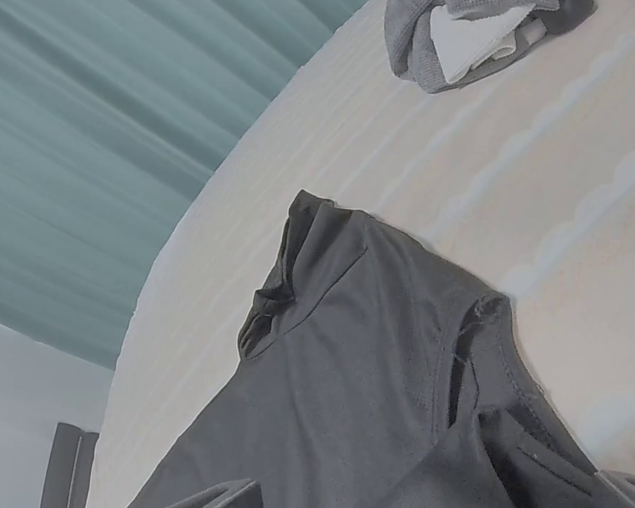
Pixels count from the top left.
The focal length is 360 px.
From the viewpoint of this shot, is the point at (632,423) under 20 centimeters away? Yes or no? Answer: yes
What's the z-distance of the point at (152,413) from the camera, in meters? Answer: 0.558 meters
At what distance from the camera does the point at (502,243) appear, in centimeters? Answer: 17.5 centimeters
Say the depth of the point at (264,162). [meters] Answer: 0.728 meters
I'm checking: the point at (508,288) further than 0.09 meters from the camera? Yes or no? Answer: yes
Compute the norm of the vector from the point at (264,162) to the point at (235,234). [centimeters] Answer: 19.1 centimeters
